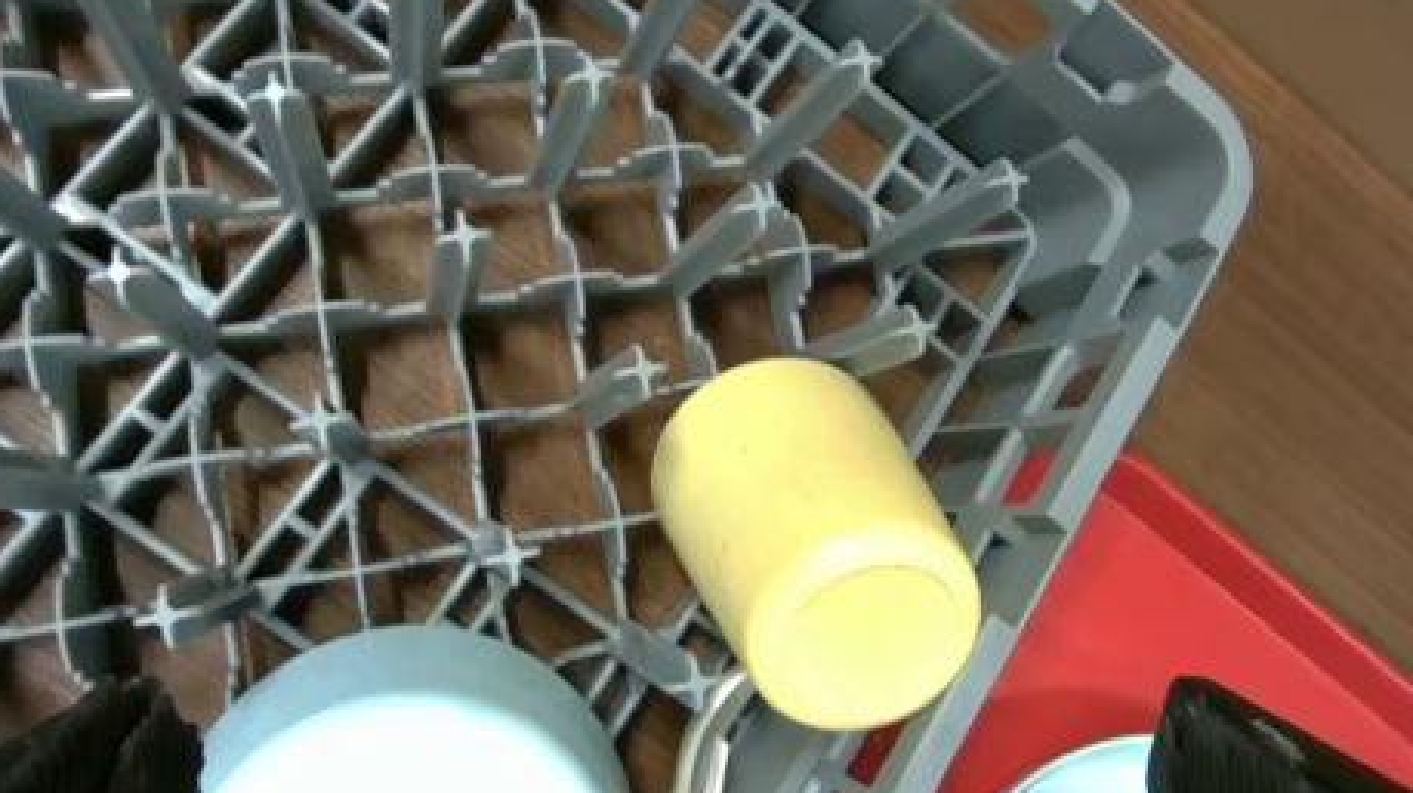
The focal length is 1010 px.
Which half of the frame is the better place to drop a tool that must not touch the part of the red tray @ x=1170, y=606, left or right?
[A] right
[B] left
B
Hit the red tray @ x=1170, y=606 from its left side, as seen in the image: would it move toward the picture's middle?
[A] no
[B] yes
A
